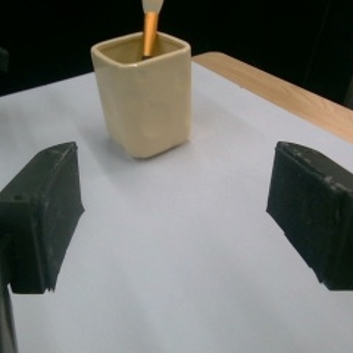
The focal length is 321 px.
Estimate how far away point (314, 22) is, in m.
1.251
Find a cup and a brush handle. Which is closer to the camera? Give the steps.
Cup: at (145, 96), depth ≈ 30.4 cm
Brush handle: at (150, 30), depth ≈ 34.3 cm
Compare the depths: 30.4 < 34.3
Closer: cup
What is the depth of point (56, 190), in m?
0.084
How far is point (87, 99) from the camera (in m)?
0.486
